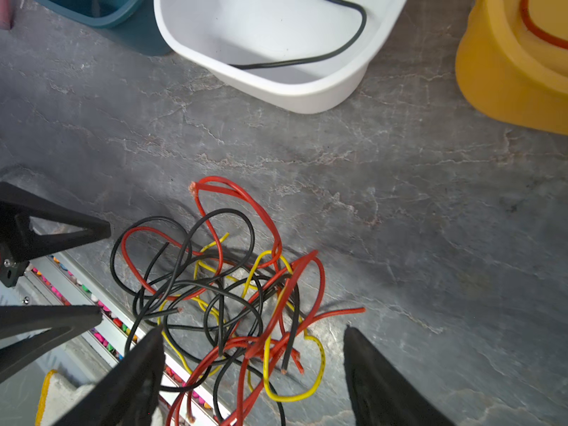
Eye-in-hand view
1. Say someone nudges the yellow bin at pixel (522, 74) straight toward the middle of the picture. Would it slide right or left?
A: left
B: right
A: left
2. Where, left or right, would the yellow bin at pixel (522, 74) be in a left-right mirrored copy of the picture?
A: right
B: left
B: left
